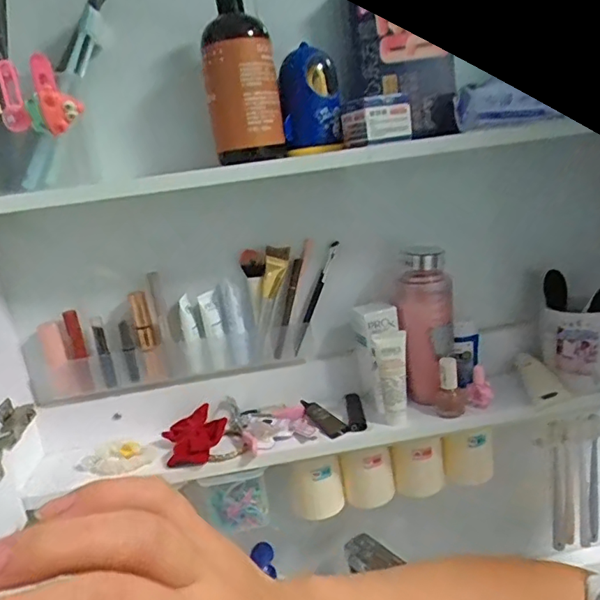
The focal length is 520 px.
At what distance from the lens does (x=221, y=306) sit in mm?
653

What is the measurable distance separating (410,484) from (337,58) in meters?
0.517

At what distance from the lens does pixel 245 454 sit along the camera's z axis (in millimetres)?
580

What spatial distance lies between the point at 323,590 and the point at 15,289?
1.812ft

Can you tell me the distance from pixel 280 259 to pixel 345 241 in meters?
0.105

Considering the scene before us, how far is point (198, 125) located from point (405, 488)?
496 millimetres

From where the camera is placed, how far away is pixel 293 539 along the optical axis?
73.2 centimetres

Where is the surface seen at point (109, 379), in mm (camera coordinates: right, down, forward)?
(-229, 95, 629)

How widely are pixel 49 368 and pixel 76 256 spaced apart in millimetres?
139

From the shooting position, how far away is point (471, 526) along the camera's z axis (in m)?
0.755

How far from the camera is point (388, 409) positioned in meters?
0.599

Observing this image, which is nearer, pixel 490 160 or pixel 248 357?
pixel 490 160

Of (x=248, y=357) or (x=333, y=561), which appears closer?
(x=248, y=357)

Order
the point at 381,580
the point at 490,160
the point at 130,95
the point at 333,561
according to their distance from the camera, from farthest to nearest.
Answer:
the point at 333,561, the point at 130,95, the point at 490,160, the point at 381,580

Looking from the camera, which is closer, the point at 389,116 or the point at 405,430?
the point at 389,116

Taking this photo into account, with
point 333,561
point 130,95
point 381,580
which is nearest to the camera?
point 381,580

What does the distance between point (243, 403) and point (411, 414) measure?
0.208 meters

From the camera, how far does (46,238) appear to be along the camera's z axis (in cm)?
62.4

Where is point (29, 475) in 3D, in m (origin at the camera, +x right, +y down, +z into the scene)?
(-0.318, 0.206, 0.616)

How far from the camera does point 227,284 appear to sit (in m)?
0.647

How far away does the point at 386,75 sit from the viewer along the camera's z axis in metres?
0.605

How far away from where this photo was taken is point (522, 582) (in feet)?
0.992

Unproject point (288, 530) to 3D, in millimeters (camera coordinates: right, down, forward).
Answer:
(-16, 326, 740)
